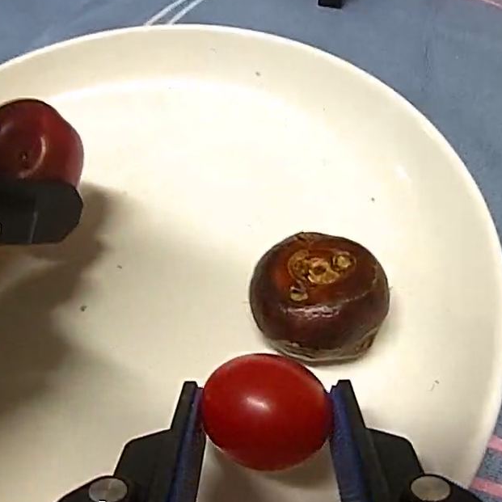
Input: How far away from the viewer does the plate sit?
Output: 20.3 cm.
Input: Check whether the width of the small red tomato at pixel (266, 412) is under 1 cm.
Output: No.
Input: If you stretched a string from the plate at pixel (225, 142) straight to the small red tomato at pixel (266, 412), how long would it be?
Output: 13.1 cm.
